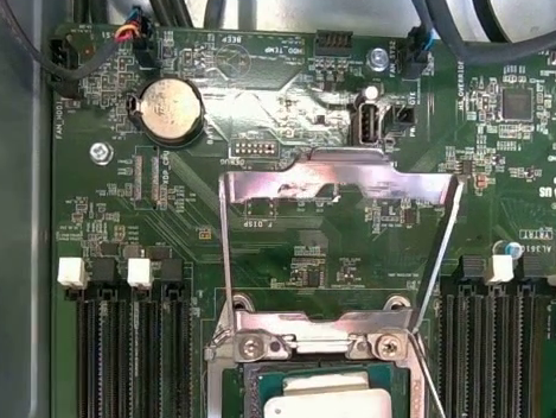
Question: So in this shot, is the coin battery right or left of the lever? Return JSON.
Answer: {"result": "left"}

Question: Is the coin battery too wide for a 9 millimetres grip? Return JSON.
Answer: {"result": true}

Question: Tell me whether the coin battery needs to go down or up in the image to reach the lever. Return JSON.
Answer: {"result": "down"}

